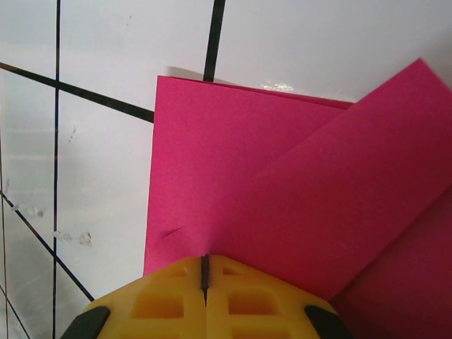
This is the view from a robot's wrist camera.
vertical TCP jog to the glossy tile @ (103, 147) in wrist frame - Up 0.7 inches
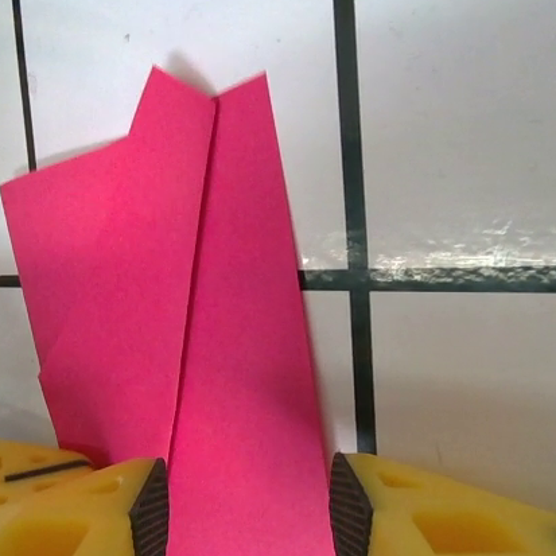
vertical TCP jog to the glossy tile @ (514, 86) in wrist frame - Up 2.5 inches
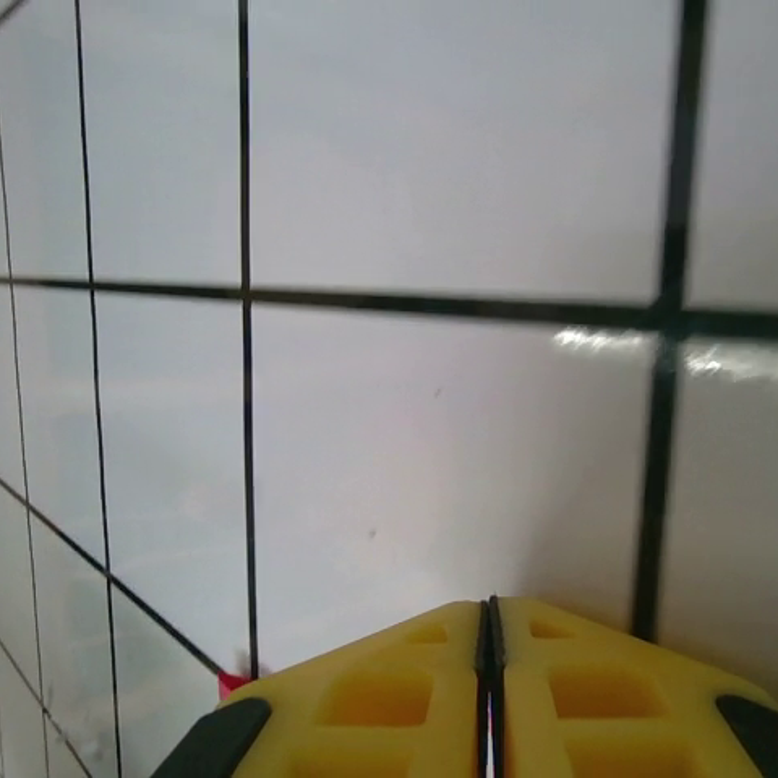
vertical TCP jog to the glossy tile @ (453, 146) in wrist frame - Up 2.5 inches
